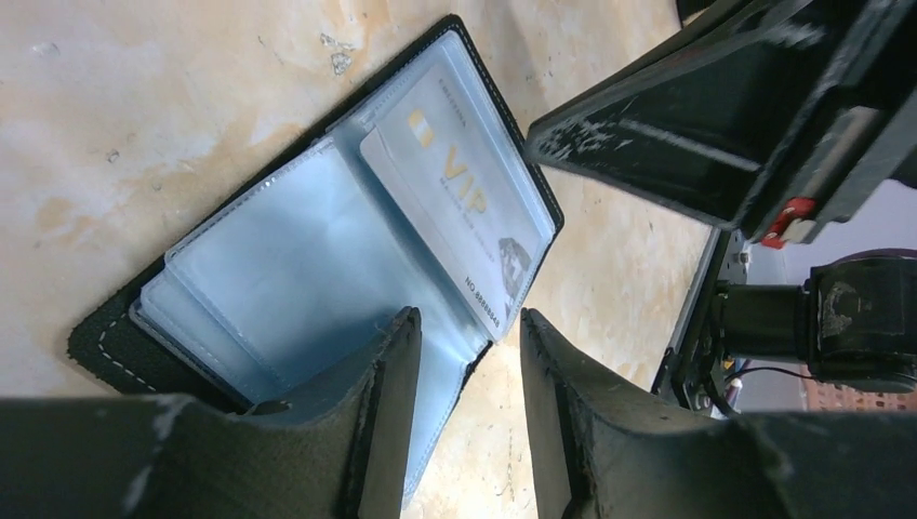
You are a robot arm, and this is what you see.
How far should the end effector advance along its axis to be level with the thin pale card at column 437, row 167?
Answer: That'd be 4.1 cm.
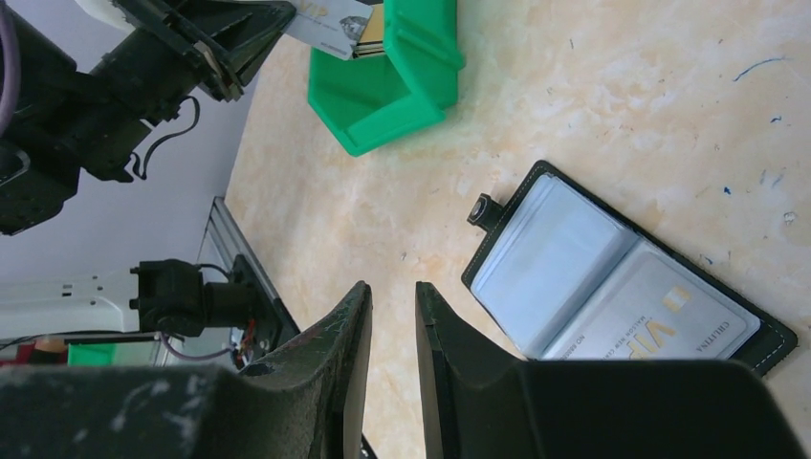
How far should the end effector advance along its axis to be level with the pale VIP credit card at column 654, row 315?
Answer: That'd be 1.9 cm.
